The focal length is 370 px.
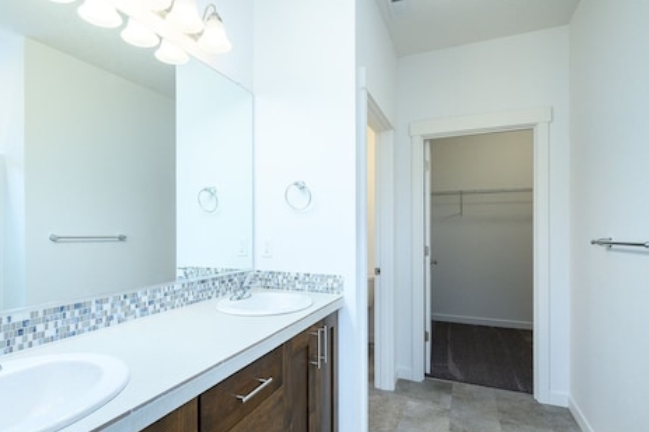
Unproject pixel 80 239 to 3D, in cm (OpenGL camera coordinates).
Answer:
(-88, -8, -125)

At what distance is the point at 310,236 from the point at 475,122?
1752mm

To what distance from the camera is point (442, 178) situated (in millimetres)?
4896

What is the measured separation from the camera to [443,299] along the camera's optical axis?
15.9 feet

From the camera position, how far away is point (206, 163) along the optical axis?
1.90m

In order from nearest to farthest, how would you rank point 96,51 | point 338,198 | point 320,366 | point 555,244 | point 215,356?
point 215,356 → point 96,51 → point 320,366 → point 338,198 → point 555,244

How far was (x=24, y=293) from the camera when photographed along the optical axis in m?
1.03

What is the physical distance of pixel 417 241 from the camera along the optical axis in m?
3.01

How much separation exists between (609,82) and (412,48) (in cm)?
143

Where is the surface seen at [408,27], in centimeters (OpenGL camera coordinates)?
(58, 134, -276)

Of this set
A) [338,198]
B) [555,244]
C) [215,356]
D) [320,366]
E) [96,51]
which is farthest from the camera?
[555,244]

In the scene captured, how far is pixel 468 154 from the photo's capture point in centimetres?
478

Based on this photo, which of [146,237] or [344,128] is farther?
[344,128]

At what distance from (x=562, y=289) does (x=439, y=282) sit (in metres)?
2.22

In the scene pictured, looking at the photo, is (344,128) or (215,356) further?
(344,128)

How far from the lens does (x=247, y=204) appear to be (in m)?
2.11

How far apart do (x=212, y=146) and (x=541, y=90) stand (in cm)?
238

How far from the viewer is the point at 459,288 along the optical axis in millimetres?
4815

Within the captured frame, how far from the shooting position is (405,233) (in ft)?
9.98

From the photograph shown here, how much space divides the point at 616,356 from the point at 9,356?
2.47 metres

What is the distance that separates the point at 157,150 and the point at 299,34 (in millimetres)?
1051

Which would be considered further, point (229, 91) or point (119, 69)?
point (229, 91)

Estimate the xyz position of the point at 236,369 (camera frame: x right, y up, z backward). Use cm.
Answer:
(-26, -45, -103)
